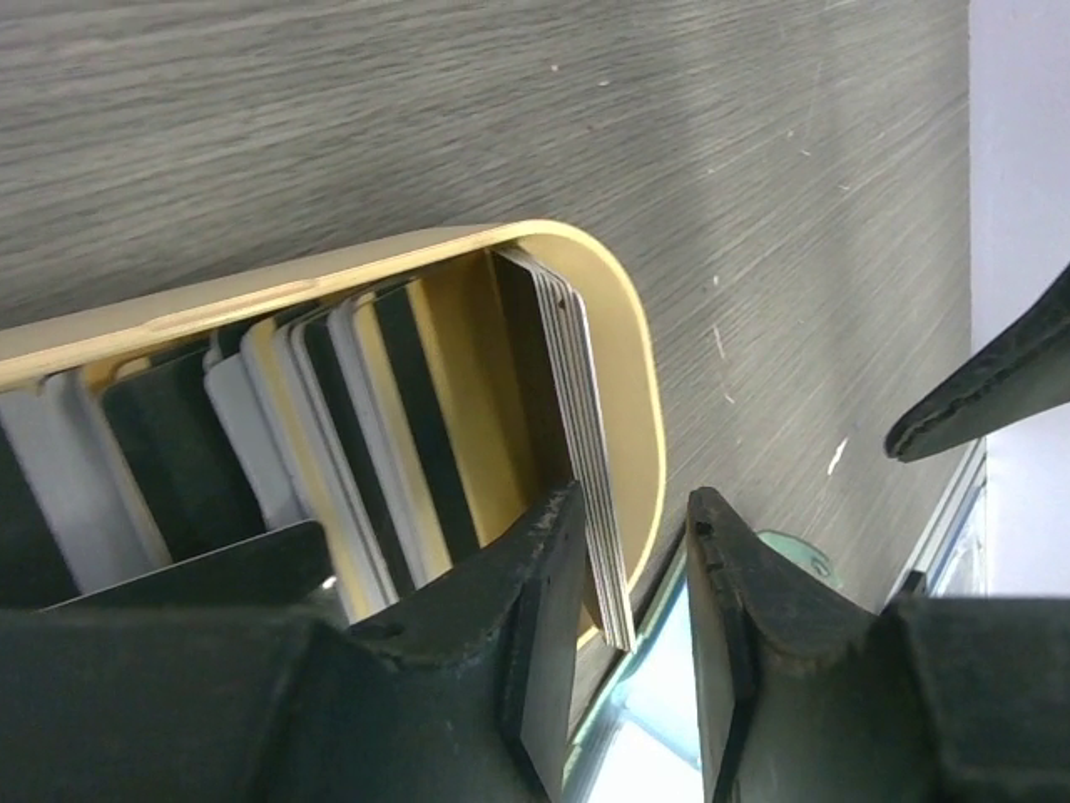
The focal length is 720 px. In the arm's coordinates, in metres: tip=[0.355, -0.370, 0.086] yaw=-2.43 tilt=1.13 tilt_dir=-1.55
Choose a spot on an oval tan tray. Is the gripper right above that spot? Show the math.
Oval tan tray: at (15, 355)
Going straight down, the gripper lands at: (432, 459)
Error right in the image ≈ -0.091 m
Error up in the image ≈ 0.029 m
Image right, in the arm's axes = (cos(yaw), sin(yaw)) = (cos(-2.43), sin(-2.43)) = (-0.757, -0.653)
Image up, in the arm's axes = (-sin(yaw), cos(yaw)) = (0.653, -0.757)
Move = error right × image right + error up × image up = -0.091 × (-0.757, -0.653) + 0.029 × (0.653, -0.757) = (0.088, 0.037) m
New position = tip + move = (0.355, -0.370) + (0.088, 0.037) = (0.443, -0.333) m
Distance to move = √(0.088² + 0.037²) = 0.095 m
Lined up (within 0.02 m)? 0.095 ≥ 0.02, so no
